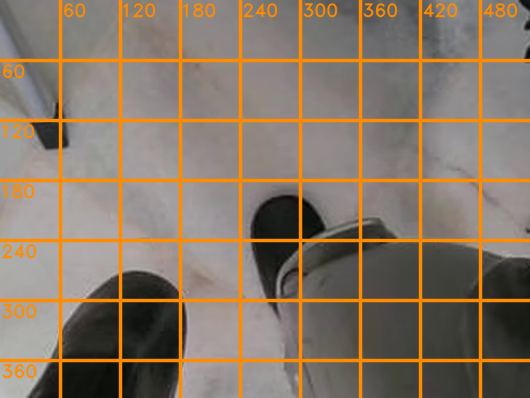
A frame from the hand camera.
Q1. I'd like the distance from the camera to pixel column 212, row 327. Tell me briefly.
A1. Somewhere near 59.4 cm.

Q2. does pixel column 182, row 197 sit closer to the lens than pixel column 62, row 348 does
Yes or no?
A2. no

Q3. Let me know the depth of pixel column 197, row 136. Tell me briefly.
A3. Estimated at 59.6 cm.

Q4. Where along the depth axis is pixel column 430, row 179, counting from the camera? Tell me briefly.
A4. Maybe 59.9 cm.

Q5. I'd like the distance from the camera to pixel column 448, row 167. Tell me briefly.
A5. Roughly 59.9 cm.

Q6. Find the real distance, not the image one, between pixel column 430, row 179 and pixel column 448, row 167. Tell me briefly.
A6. Around 1.9 cm, point to point.

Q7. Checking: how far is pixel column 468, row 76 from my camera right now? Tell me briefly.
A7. Its depth is about 59.9 cm.

